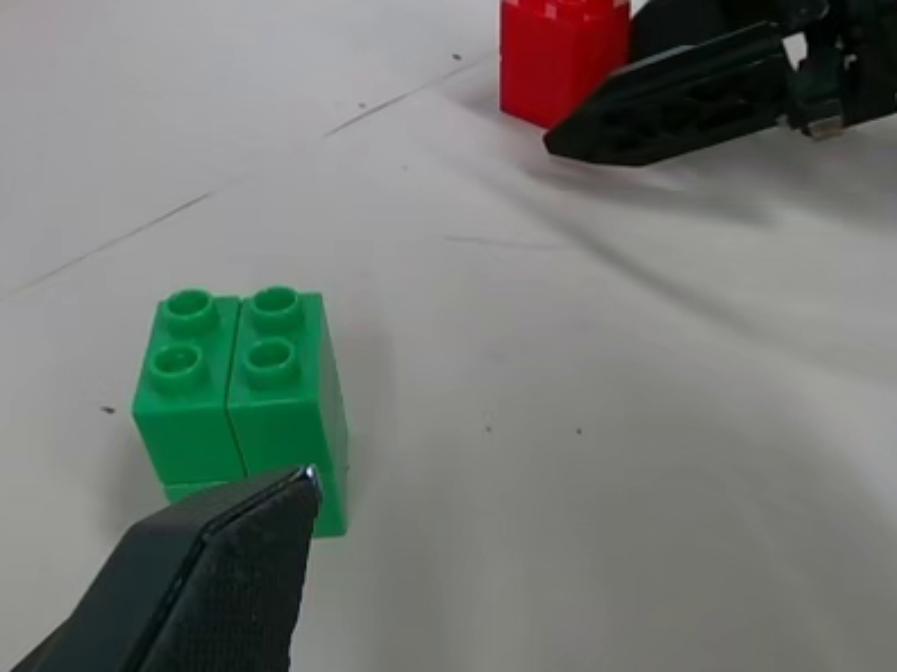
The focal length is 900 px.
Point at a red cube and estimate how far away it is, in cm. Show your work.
Position in the image: (564, 26)
Endpoints: (503, 48), (628, 52)
Size in pixels = √((628 - 503)² + (52 - 48)²) = 125 px
Real size ≈ 4.0 cm
Depth = focal length · real size / size in pixels = 900 · 4.0 / 125 = 28.8 cm
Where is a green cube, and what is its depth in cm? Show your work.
Position in the image: (180, 416)
Endpoints: (136, 388), (227, 385)
Size in pixels = √((227 - 136)² + (388 - 385)²) = 91 px
Real size ≈ 1.7 cm
Depth = focal length · real size / size in pixels = 900 · 1.7 / 91 = 16.8 cm
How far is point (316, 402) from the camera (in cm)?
15.7
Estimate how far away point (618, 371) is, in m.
0.222
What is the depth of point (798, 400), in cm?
21.5
